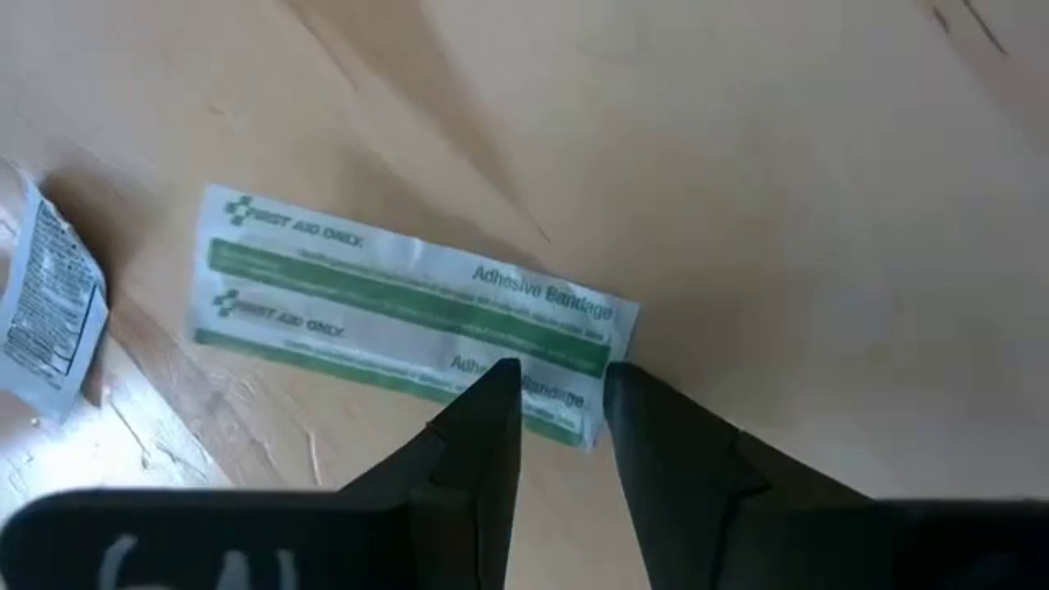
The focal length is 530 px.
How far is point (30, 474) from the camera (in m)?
0.139
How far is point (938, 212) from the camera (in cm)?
8.2
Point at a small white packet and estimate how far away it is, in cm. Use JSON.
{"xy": [40, 304], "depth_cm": 12.6}
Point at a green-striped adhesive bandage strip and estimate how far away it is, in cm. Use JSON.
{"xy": [394, 304], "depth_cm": 10.5}
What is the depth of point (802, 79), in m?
0.083
